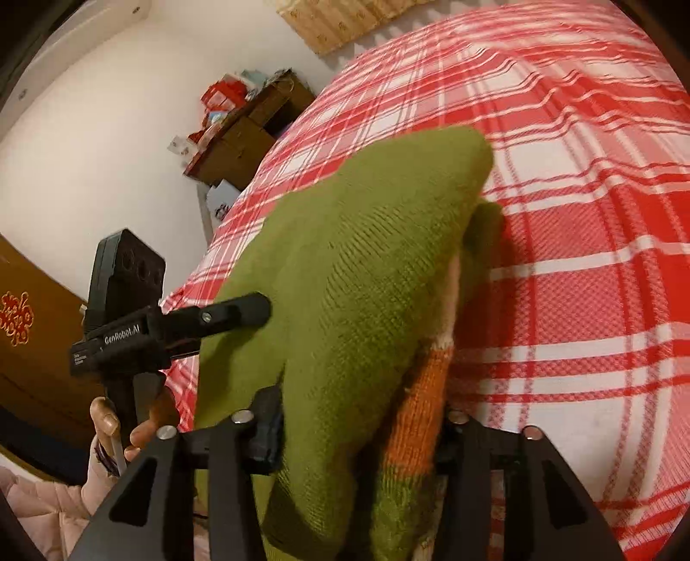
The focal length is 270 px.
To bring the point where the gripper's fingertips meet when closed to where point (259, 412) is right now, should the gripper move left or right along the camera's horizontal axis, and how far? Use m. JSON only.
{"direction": "left", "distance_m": 0.031}

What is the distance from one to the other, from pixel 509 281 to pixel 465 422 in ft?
0.229

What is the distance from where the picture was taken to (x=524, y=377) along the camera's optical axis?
0.275 ft

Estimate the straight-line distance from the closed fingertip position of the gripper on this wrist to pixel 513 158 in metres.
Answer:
0.167

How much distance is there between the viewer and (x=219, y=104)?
61.66 inches

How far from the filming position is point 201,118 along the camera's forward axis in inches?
63.64

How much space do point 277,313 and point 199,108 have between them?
251.1 centimetres

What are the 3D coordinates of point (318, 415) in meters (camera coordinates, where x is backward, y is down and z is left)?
(-0.067, 0.033, 0.008)

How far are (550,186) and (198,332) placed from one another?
0.699 feet

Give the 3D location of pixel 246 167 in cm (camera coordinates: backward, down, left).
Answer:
(-149.3, -84.0, 66.3)

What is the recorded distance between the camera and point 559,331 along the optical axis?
0.081m

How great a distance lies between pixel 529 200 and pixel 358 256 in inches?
4.46

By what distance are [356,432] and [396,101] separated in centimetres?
38.6

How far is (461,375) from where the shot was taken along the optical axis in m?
0.103

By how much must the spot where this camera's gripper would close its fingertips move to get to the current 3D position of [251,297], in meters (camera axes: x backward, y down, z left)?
(-0.011, -0.035, 0.054)

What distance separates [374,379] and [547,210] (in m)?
0.125

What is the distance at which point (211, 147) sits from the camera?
53.21 inches

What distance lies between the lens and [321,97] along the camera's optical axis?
0.617m

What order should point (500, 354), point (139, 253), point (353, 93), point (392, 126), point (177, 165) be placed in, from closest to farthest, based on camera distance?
point (500, 354), point (139, 253), point (392, 126), point (353, 93), point (177, 165)

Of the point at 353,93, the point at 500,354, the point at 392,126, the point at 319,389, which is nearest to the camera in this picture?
the point at 319,389

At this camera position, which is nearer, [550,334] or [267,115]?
[550,334]

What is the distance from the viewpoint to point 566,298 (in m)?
0.084

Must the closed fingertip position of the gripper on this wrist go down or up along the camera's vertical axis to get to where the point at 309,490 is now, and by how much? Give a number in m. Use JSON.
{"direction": "down", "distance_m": 0.020}

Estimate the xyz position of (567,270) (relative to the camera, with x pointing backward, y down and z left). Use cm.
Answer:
(-8.8, -1.1, -9.9)

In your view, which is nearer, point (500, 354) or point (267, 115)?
point (500, 354)

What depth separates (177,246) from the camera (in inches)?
62.80

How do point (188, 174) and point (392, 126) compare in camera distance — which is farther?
point (188, 174)
